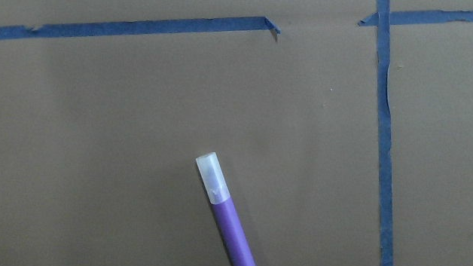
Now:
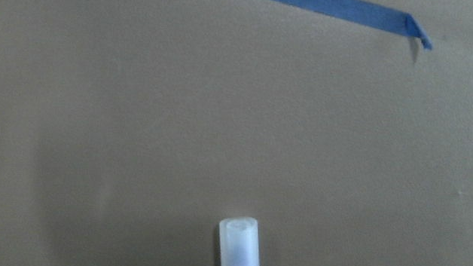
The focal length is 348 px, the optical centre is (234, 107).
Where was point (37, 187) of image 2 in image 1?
[95, 168]
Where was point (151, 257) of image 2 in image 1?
[166, 188]
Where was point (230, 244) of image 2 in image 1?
[203, 167]
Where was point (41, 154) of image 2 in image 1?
[92, 150]
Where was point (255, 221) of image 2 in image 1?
[214, 152]
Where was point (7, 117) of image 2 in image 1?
[68, 137]
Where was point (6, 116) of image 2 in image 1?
[68, 136]
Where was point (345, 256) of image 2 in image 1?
[270, 158]
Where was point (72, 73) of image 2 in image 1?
[95, 103]
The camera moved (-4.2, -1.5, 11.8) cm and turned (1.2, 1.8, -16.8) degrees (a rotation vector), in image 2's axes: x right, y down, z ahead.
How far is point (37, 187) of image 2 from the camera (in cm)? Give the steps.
Match in image 1: (95, 168)
Lens distortion: small
Corrected for the turn = (95, 168) rotated by (-1.2, -1.8, 16.8) degrees = (69, 131)
Parallax in y = 131 - 187 = -56 px
Pixels from centre = 131 - 107 = 24 px
Depth = (focal length * move down - pixels from centre * move ahead) / parallax = (348 * (-1.5) - 24 * 11.8) / (-56) = (-522 - 283.2) / (-56) = -805.2 / (-56) = 14.4 cm
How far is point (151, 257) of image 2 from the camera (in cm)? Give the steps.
Match in image 1: (166, 188)
Lens distortion: small
Corrected for the turn = (166, 188) rotated by (-1.2, -1.8, 16.8) degrees = (132, 171)
Parallax in y = 171 - 257 = -86 px
Pixels from centre = 171 - 107 = 64 px
Depth = (focal length * move down - pixels from centre * move ahead) / parallax = (348 * (-1.5) - 64 * 11.8) / (-86) = (-522 - 755.2) / (-86) = -1277.2 / (-86) = 14.9 cm
